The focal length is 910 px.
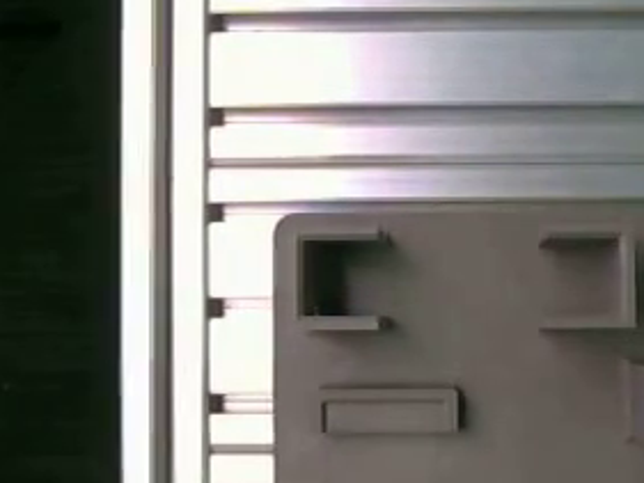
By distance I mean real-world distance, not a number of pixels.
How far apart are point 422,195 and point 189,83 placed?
109 millimetres

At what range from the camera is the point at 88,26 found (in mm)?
1324

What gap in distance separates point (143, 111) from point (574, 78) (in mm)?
181

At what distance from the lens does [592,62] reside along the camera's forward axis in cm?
37.3

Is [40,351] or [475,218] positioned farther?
[40,351]

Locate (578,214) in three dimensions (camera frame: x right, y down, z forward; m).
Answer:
(0.106, -0.012, 0.369)

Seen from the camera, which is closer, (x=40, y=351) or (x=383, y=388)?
(x=383, y=388)

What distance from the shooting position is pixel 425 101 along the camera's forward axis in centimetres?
38.3

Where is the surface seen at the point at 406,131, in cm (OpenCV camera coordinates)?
(3.6, -4.6, 38.4)

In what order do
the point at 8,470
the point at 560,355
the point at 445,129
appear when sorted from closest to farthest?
1. the point at 560,355
2. the point at 445,129
3. the point at 8,470

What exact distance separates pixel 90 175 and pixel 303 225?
1.012m

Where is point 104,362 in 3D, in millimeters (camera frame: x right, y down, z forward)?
(-292, 167, 1285)

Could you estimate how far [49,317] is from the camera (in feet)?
4.276

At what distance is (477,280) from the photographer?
0.366 m

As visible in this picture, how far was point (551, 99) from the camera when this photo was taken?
37.4 centimetres

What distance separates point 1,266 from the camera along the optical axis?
1321 millimetres

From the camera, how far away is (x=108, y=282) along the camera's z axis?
129.4 cm

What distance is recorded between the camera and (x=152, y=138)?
39.8 cm

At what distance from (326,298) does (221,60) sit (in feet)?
0.372

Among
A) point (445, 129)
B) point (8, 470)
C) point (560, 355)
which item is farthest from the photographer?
point (8, 470)

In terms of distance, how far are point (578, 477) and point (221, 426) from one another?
0.150 meters

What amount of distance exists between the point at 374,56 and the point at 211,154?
0.080 meters
